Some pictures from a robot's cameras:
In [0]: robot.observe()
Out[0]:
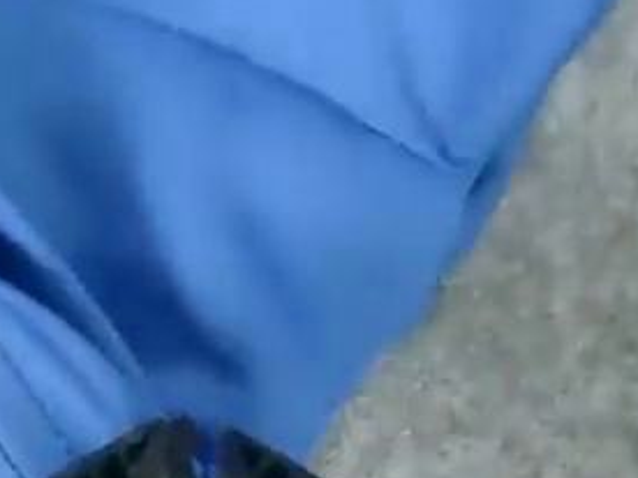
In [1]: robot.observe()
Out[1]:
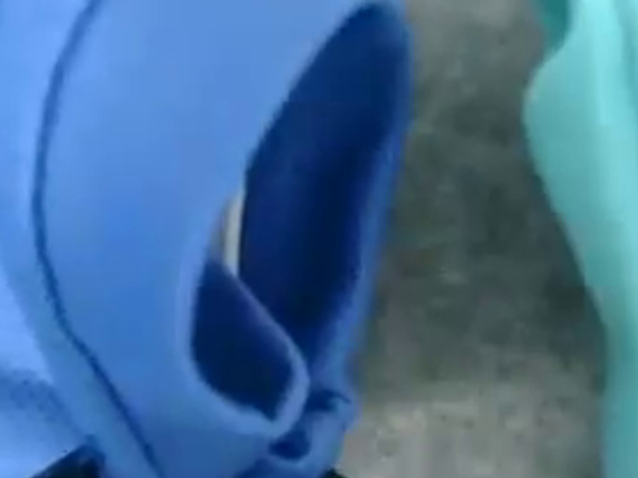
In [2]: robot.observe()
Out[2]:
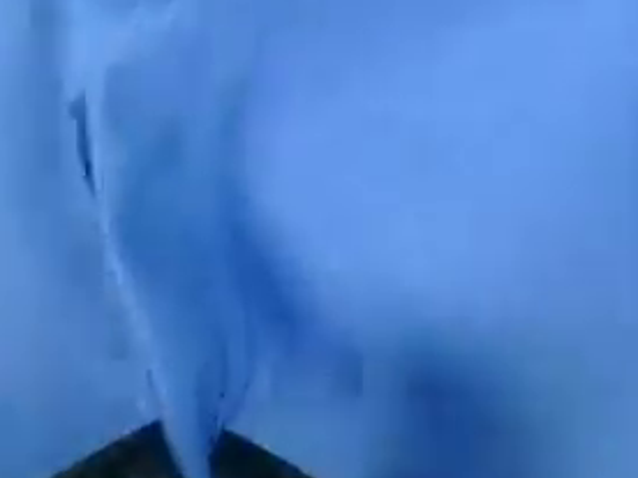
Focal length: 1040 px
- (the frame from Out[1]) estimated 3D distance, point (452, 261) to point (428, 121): 18 mm
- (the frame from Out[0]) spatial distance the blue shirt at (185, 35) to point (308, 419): 66 mm
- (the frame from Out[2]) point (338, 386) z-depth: 148 mm
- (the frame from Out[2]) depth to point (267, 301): 143 mm
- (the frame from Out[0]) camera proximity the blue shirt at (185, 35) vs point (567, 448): The blue shirt at (185, 35)
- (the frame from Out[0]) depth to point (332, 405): 177 mm
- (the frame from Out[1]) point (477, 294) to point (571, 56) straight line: 48 mm
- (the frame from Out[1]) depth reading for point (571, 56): 85 mm
